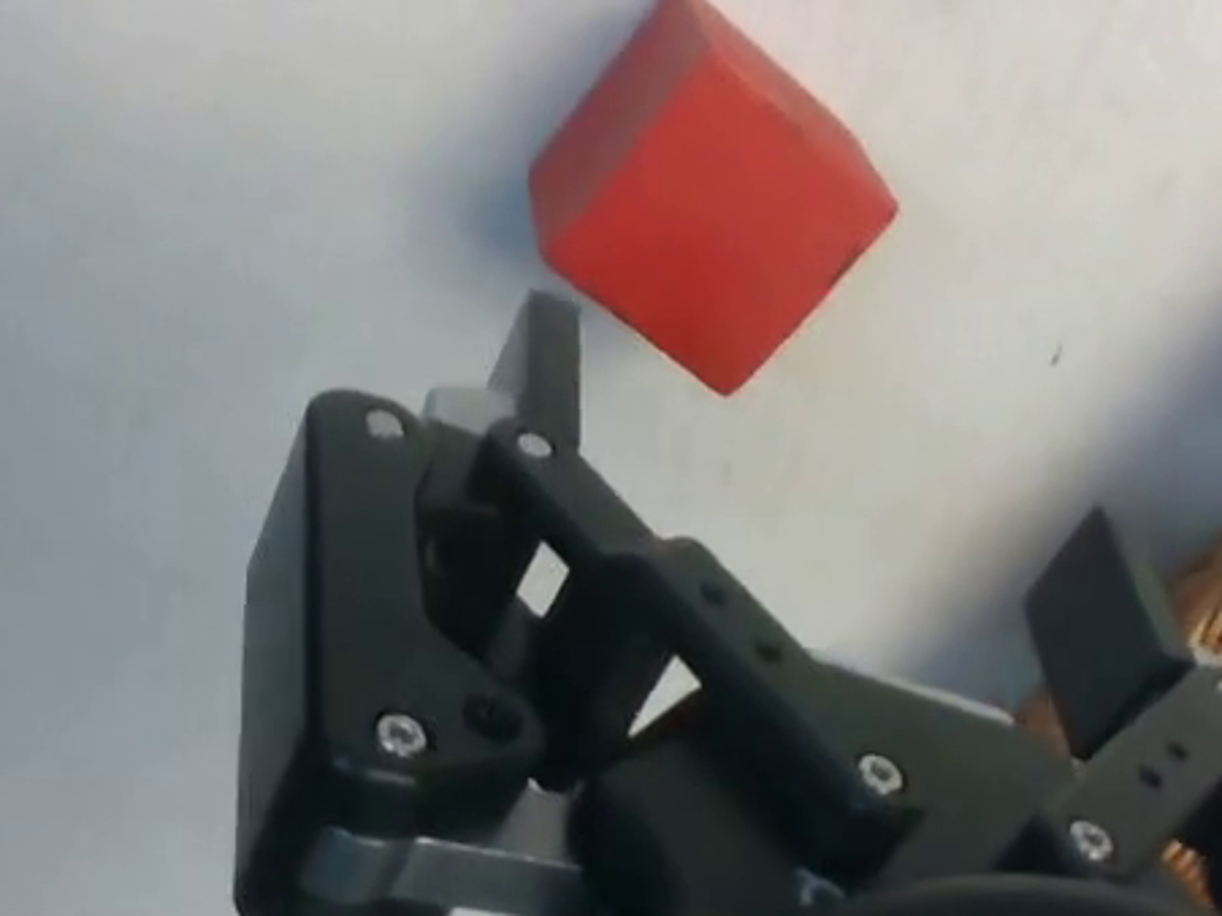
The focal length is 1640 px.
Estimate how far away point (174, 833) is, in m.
0.445
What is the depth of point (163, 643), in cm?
41.0
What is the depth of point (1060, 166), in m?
0.358
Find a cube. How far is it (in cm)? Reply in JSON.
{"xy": [705, 188], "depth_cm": 30.3}
